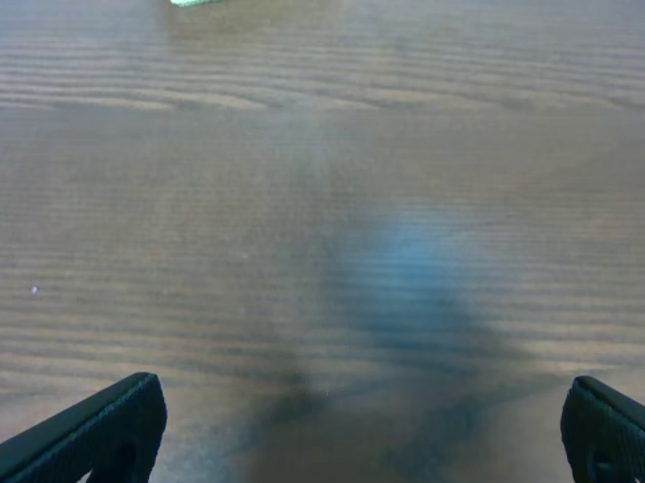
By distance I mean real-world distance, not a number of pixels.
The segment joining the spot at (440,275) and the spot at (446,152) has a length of 89 millimetres.
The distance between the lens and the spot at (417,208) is 244 millimetres.
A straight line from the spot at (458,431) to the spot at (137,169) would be 224 millimetres long.
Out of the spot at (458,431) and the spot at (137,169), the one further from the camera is the spot at (137,169).
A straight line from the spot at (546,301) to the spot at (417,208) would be 84 millimetres long.
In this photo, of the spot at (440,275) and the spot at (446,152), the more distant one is the spot at (446,152).
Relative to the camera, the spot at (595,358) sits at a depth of 193 millimetres.
